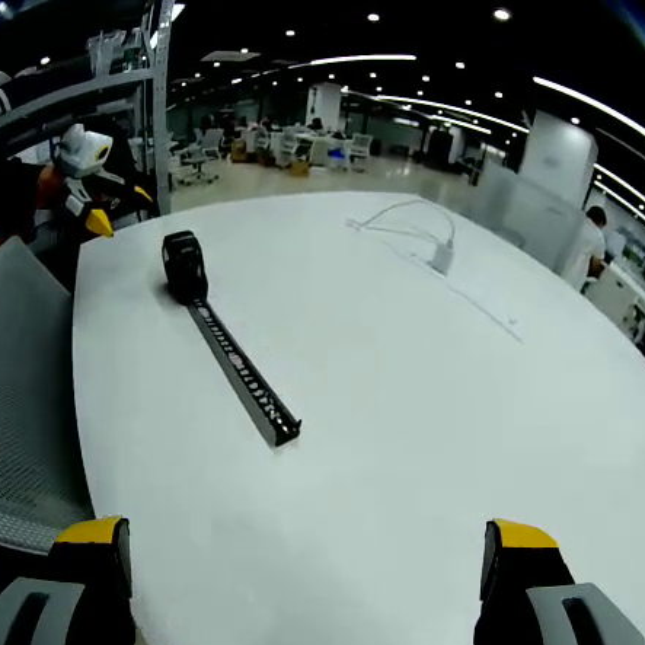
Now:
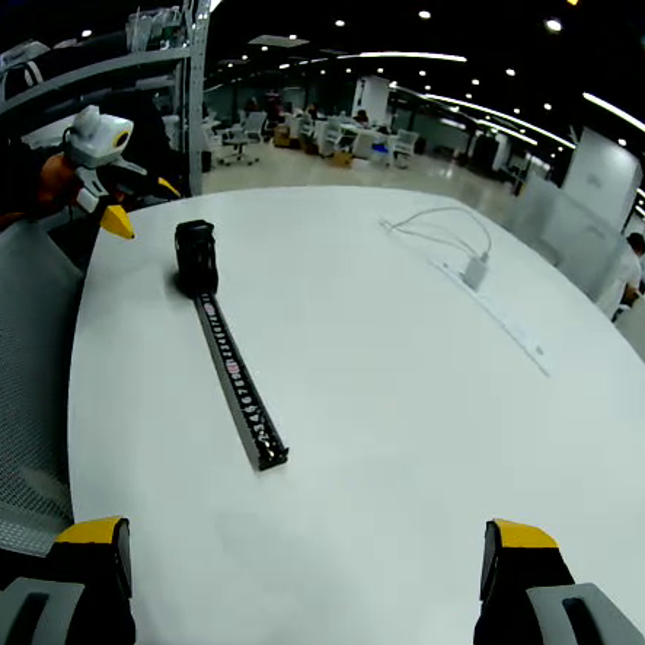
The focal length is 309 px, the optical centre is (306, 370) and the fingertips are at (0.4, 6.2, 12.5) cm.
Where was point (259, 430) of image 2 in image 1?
[270, 410]
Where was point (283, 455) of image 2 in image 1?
[296, 428]
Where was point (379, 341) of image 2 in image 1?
[363, 326]
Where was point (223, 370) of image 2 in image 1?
[226, 362]
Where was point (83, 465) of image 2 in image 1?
[98, 462]
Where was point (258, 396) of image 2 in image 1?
[264, 381]
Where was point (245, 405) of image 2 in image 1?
[253, 390]
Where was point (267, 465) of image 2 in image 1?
[282, 439]
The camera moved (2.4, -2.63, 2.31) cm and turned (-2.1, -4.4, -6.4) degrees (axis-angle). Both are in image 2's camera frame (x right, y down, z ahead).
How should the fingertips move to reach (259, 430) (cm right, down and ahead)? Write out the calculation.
Same point in image 1: (270, 410)
Lens distortion: small
Without the rotation = (270, 410) rotated by (2.1, 4.4, 6.4) degrees = (290, 395)
Parallax in y = 395 - 430 = -35 px
Pixels from centre = 395 - 370 = 25 px
Depth = (focal length · move down - pixels from centre · move ahead) / parallax = (309 · (-2.63) - 25 · 2.31) / (-35) = (-812.67 - 57.75) / (-35) = -870.42 / (-35) = 24.9 cm
Right of the camera = (x - centre x) · depth / focal length = (259 - 306) · 24.9 / 309 = -3.8 cm
Down from the camera = (y - centre y) · depth / focal length = (430 - 370) · 24.9 / 309 = 4.8 cm
From the fingertips = (right, down, depth) - fingertips = (-3.8, 4.8, 24.9) - (0.4, 6.2, 12.5) = (-4.2, -1.4, 12.4) cm
Between the fingers? no
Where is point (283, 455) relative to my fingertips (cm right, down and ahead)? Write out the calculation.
Same point in image 1: (296, 428)
Lens distortion: small
Without the rotation = (296, 428) rotated by (2.1, 4.4, 6.4) degrees = (314, 416)
Parallax in y = 416 - 455 = -39 px
Pixels from centre = 416 - 370 = 46 px
Depth = (focal length · move down - pixels from centre · move ahead) / parallax = (309 · (-2.63) - 46 · 2.31) / (-39) = (-812.67 - 106.26) / (-39) = -918.93 / (-39) = 23.6 cm
Right of the camera = (x - centre x) · depth / focal length = (283 - 306) · 23.6 / 309 = -1.8 cm
Down from the camera = (y - centre y) · depth / focal length = (455 - 370) · 23.6 / 309 = 6.5 cm
From the fingertips = (right, down, depth) - fingertips = (-1.8, 6.5, 23.6) - (0.4, 6.2, 12.5) = (-2.2, 0.3, 11.1) cm
Between the fingers? no
